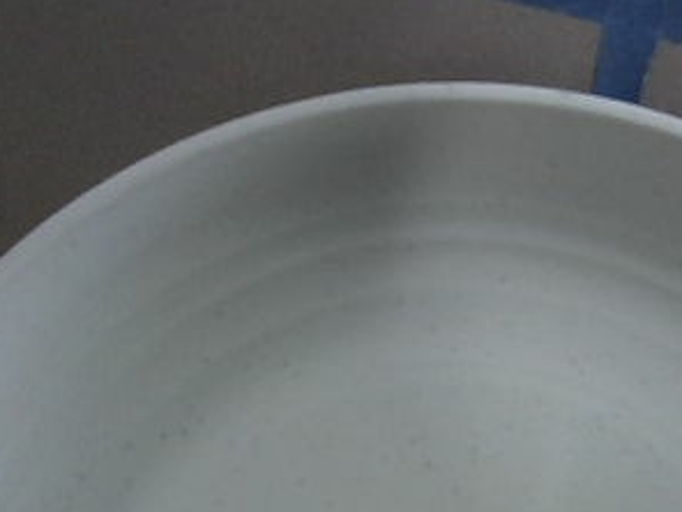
How far is the plate near (349, 427) from me, looking through this camera?
7.1 in, roughly.
The spot at pixel (390, 42) from the spot at pixel (643, 247), distance?
Best guess: 2.4 in.
The spot at pixel (459, 102) — depth?
About 6.5 in.
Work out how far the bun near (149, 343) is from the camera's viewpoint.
I can't find the bun in this picture.
